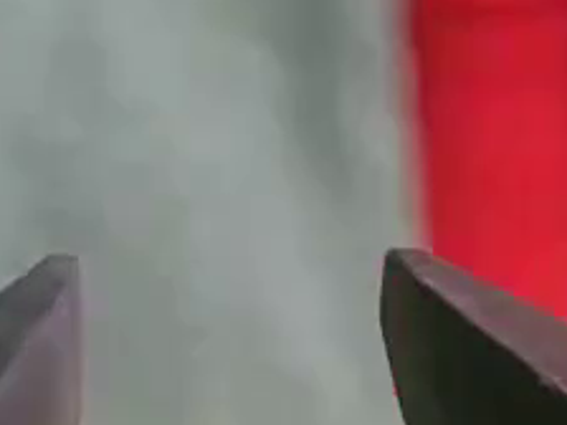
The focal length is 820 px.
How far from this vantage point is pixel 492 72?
249 millimetres

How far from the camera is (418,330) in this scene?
0.322 feet

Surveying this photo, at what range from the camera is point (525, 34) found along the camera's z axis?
239 mm

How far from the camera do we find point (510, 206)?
0.833ft

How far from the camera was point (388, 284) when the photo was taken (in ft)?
0.355

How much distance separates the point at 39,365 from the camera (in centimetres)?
8.1

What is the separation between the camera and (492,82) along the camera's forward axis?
250mm

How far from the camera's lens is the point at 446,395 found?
3.64 inches

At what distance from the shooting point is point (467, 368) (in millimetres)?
88

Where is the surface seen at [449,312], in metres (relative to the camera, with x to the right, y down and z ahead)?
(0.017, 0.010, 0.090)
